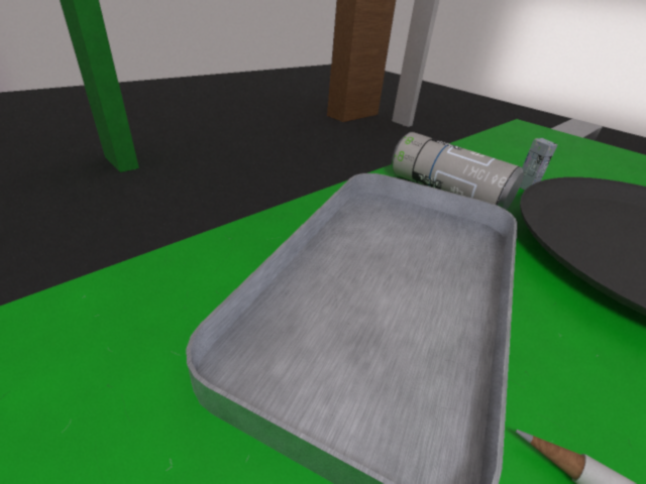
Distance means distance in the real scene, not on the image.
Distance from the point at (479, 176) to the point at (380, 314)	20.1 cm
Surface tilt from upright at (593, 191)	59 deg
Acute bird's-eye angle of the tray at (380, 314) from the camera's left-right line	64 deg
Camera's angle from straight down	55 deg
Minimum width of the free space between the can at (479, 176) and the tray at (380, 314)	1.0 cm
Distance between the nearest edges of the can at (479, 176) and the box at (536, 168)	5.5 cm
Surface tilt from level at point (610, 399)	0 deg
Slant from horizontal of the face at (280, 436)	90 deg
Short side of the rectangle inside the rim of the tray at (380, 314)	15.8 cm
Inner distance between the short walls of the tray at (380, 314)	28.1 cm
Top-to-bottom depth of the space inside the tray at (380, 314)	2.2 cm
